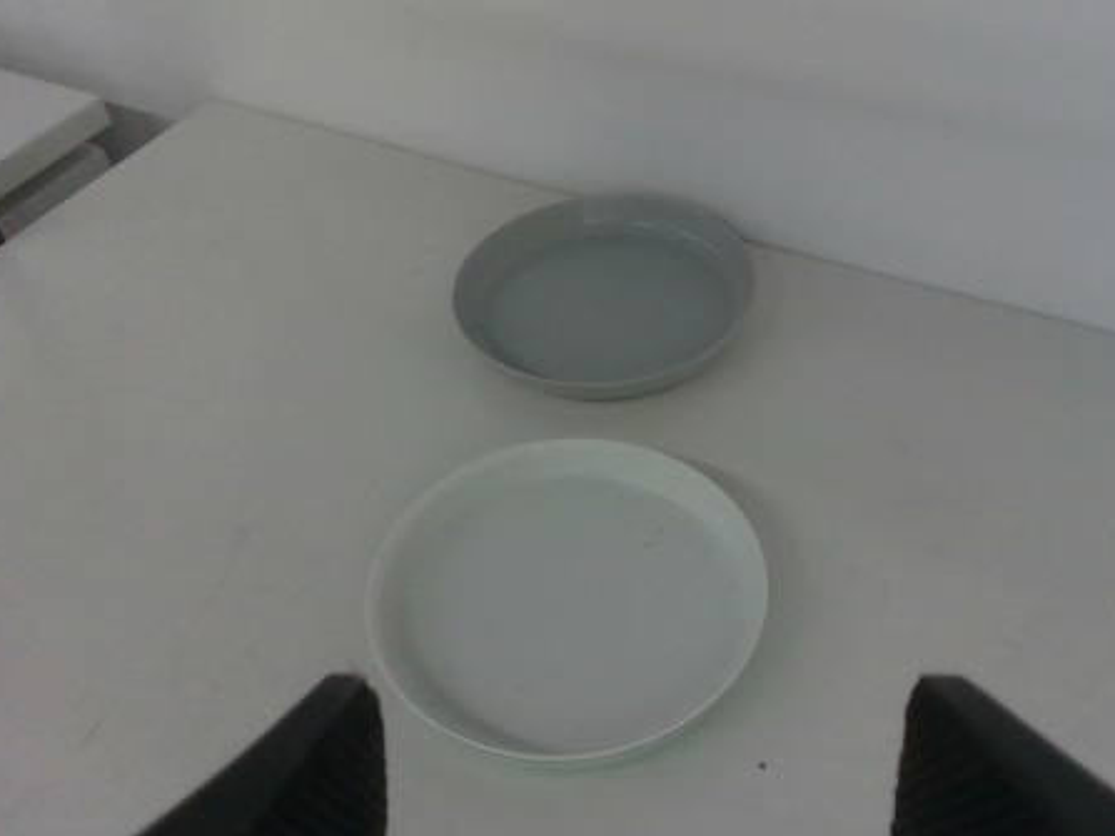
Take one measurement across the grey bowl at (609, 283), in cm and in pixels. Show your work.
Actual size ~ 18.0 cm
Opposite edges: (455, 296), (749, 296)
Apparent size = 749 - 455 = 294 px
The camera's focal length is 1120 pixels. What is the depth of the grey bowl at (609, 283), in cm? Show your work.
Distance from the camera = focal length * actual size / apparent size = 1120 * 18.0 / 294 = 68.6 cm
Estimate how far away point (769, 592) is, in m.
0.535
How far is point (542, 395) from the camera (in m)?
0.645
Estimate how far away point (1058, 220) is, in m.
0.621
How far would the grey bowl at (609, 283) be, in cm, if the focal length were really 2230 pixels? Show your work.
Distance from the camera = focal length * actual size / apparent size = 2230 * 18.0 / 294 = 136.5 cm
